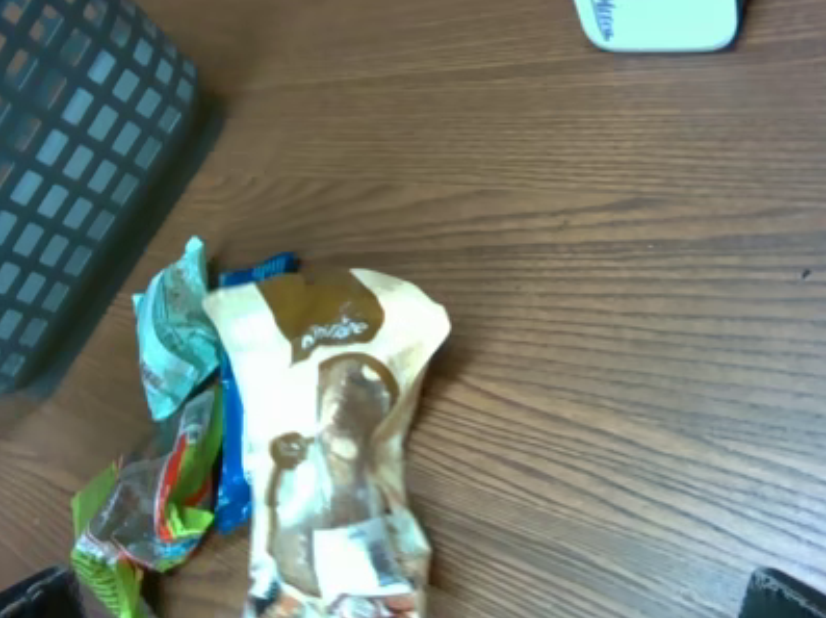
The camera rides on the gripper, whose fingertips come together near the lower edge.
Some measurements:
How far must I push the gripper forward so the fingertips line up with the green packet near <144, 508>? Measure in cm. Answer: 27.5 cm
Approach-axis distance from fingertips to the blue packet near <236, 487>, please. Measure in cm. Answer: 26.9 cm
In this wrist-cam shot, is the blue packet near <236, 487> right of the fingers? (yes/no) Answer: No
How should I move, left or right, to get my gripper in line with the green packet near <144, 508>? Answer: Left
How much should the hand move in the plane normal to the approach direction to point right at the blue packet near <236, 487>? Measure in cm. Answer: 10.7 cm left and 17.3 cm down
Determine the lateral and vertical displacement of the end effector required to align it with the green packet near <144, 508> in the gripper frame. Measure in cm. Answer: 16.9 cm left and 19.4 cm down
